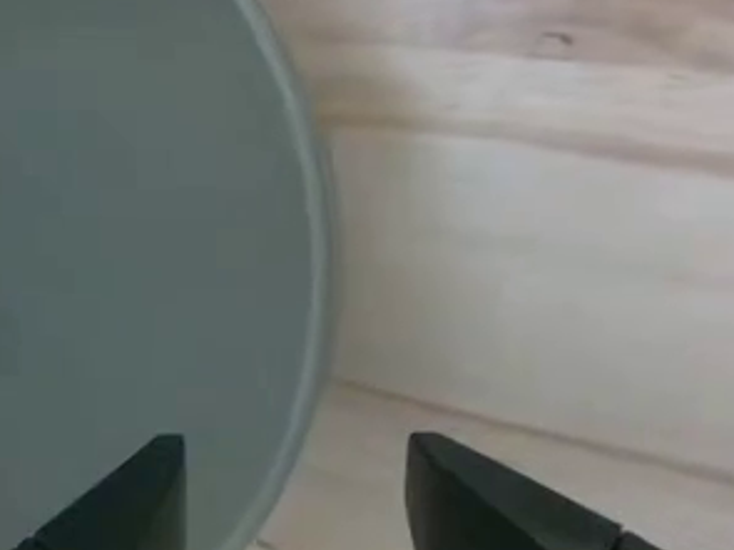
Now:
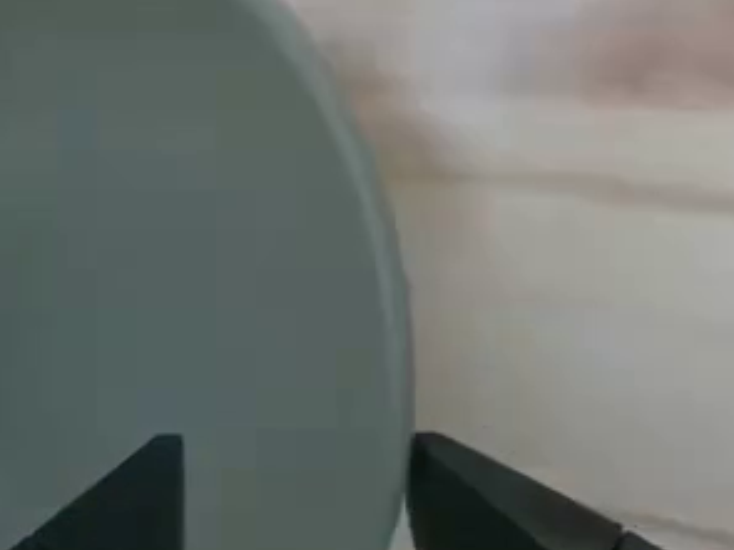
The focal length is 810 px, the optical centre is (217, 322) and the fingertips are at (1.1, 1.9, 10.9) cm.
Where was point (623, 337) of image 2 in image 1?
[550, 275]
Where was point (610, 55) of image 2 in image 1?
[544, 14]
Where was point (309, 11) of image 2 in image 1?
out of view
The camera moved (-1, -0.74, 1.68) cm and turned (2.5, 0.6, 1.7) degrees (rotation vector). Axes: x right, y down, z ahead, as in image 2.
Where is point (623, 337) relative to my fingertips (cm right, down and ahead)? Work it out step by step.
Same point in image 1: (550, 275)
Lens distortion: small
Without the rotation = (550, 275) rotated by (-2.5, -0.6, -1.7) degrees = (539, 301)
Disparity in x = 539 - 623 = -84 px
Pixels from centre = 539 - 217 = 322 px
Depth = (focal length * move right - pixels from centre * move ahead) / disparity = (810 * (-1) - 322 * 1.68) / (-84) = (-810 - 540.96) / (-84) = -1350.96 / (-84) = 16.1 cm
Right of the camera = (x - centre x) * depth / focal length = (623 - 217) * 16.1 / 810 = 8.1 cm
Down from the camera = (y - centre y) * depth / focal length = (337 - 322) * 16.1 / 810 = 0.3 cm
Offset = (right, down, depth) - fingertips = (8.1, 0.3, 16.1) - (1.1, 1.9, 10.9) = (7.0, -1.6, 5.2) cm
If I closed now, would that point be between the fingertips? no
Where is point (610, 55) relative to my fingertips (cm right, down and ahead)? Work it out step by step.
Same point in image 1: (544, 14)
Lens distortion: small
Without the rotation = (544, 14) rotated by (-2.5, -0.6, -1.7) degrees = (521, 46)
Disparity in x = 521 - 610 = -89 px
Pixels from centre = 521 - 217 = 304 px
Depth = (focal length * move right - pixels from centre * move ahead) / disparity = (810 * (-1) - 304 * 1.68) / (-89) = (-810 - 510.72) / (-89) = -1320.72 / (-89) = 14.8 cm
Right of the camera = (x - centre x) * depth / focal length = (610 - 217) * 14.8 / 810 = 7.2 cm
Down from the camera = (y - centre y) * depth / focal length = (55 - 322) * 14.8 / 810 = -4.9 cm
Offset = (right, down, depth) - fingertips = (7.2, -4.9, 14.8) - (1.1, 1.9, 10.9) = (6.1, -6.8, 3.9) cm
If I closed now, would that point be between the fingertips? no
